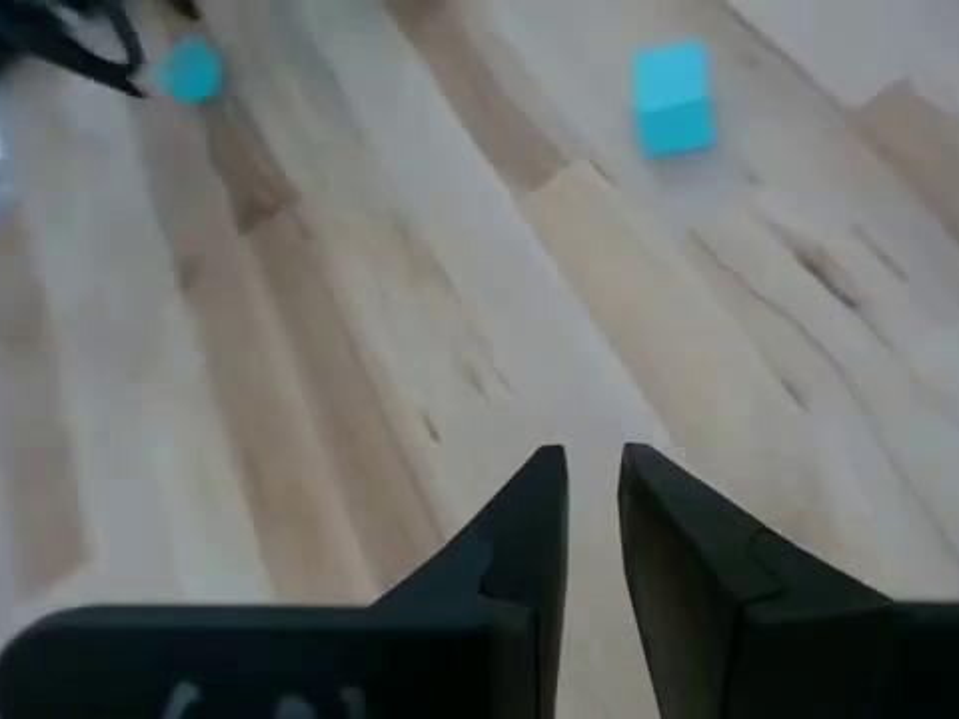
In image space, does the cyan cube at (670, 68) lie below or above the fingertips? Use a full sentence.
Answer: In the picture, the cyan cube at (670, 68) is above the fingertips.
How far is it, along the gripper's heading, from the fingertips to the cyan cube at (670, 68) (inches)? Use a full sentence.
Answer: Only counting the approach direction, the cyan cube at (670, 68) is forward of the fingertip plane by 7.4 in.
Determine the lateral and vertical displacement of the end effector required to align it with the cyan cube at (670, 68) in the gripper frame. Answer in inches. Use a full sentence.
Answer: The alignment correction needed for the cyan cube at (670, 68) in gripper coordinates is 1.7 in to the right and 3.0 in up.
